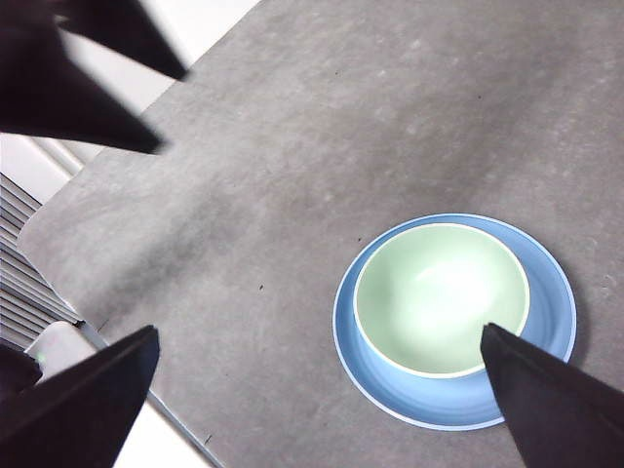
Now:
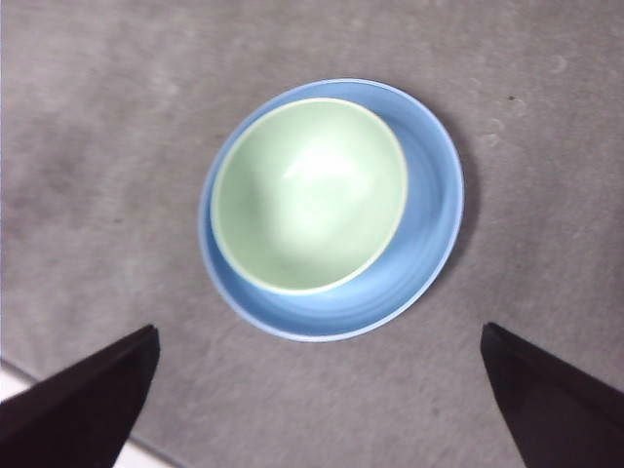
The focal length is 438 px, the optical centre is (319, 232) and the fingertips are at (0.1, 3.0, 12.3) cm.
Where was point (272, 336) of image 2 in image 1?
[377, 415]
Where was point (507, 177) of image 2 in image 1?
[617, 327]
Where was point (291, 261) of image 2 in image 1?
[405, 351]
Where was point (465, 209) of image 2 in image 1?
[576, 345]
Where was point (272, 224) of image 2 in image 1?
[393, 316]
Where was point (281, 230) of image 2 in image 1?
[399, 324]
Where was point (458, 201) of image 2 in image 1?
[570, 336]
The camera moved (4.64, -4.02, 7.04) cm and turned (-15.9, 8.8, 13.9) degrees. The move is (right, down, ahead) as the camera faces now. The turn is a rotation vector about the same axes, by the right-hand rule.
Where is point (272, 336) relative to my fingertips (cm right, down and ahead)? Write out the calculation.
Same point in image 1: (377, 415)
Lens distortion: small
With the camera's turn undone = (377, 415) rotated by (15.9, -8.8, -13.9) degrees = (333, 274)
Parallax in y = 274 − 336 = -62 px
Pixels from centre = 274 − 232 = 42 px
Depth = (focal length × move down − pixels from centre × move ahead) ÷ parallax = (438 × (-4.02) − 42 × 7.04) ÷ (-62) = (-1760.76 − 295.68) ÷ (-62) = -2056.44 ÷ (-62) = 33.2 cm
Right of the camera = (x − centre x) × depth ÷ focal length = (272 − 319) × 33.2 ÷ 438 = -3.6 cm
Down from the camera = (y − centre y) × depth ÷ focal length = (336 − 232) × 33.2 ÷ 438 = 7.9 cm
From the fingertips = (right, down, depth) − fingertips = (-3.6, 7.9, 33.2) − (0.1, 3.0, 12.3) = (-3.7, 4.9, 20.9) cm
Between the fingers? no
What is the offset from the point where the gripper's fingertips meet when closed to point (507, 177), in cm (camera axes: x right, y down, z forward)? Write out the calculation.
Same point in image 1: (617, 327)
Lens distortion: small
With the camera's turn undone = (617, 327) rotated by (15.9, -8.8, -13.9) degrees = (526, 142)
Parallax in y = 142 − 177 = -35 px
Pixels from centre = 142 − 232 = -90 px
Depth = (focal length × move down − pixels from centre × move ahead) ÷ parallax = (438 × (-4.02) − (-90) × 7.04) ÷ (-35) = (-1760.76 − (-633.6)) ÷ (-35) = -1127.16 ÷ (-35) = 32.2 cm
Right of the camera ≈ 13.7 cm
Down from the camera ≈ -4.0 cm
From the fingertips = (right, down, depth) − fingertips = (13.7, -4.0, 32.2) − (0.1, 3.0, 12.3) = (13.6, -7.0, 19.9) cm
Between the fingers? no
